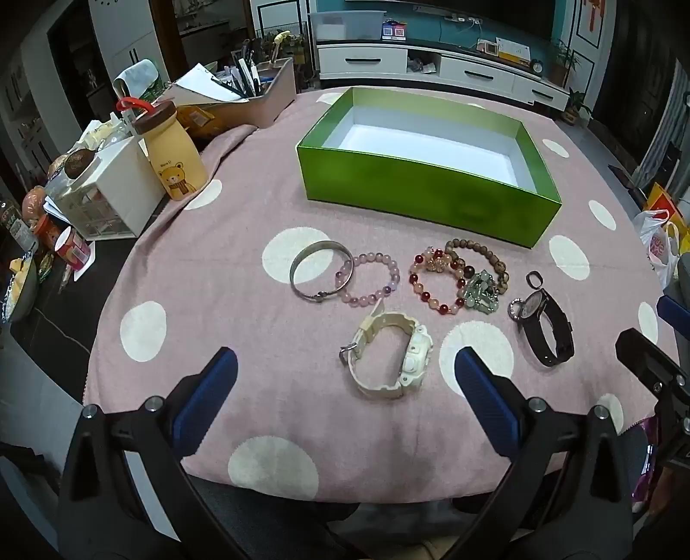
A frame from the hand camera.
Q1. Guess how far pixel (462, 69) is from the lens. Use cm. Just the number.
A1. 130.5

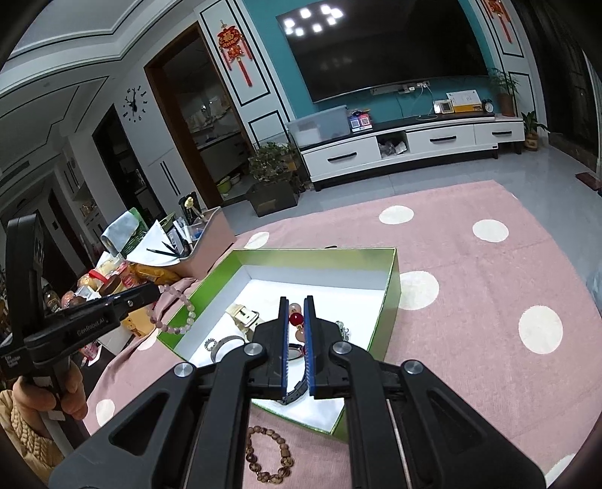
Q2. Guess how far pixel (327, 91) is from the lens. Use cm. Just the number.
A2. 162.4

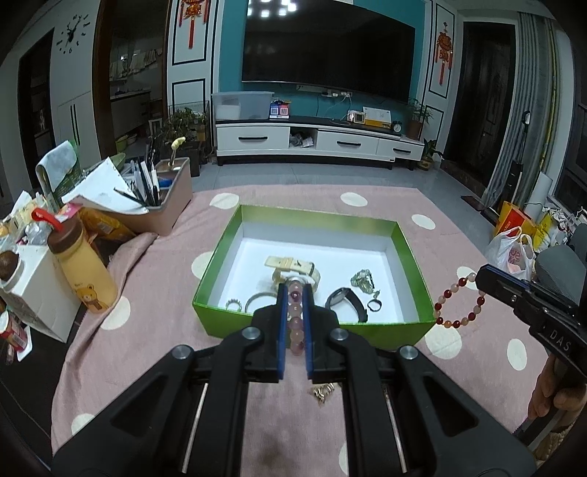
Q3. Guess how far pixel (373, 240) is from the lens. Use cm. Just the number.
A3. 39.2

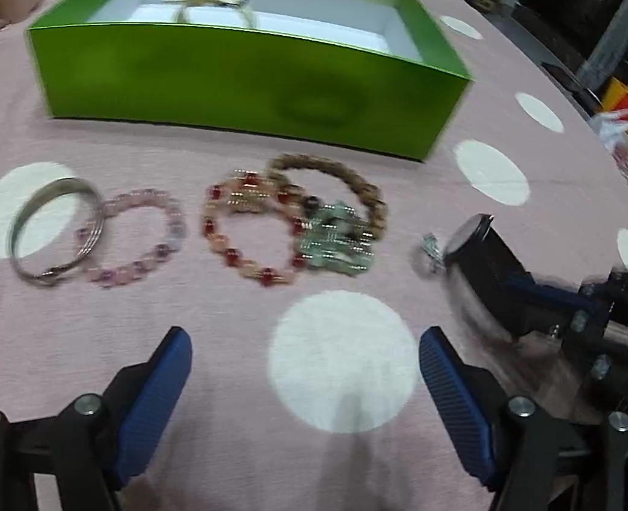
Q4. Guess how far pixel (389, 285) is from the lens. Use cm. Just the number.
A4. 19.4

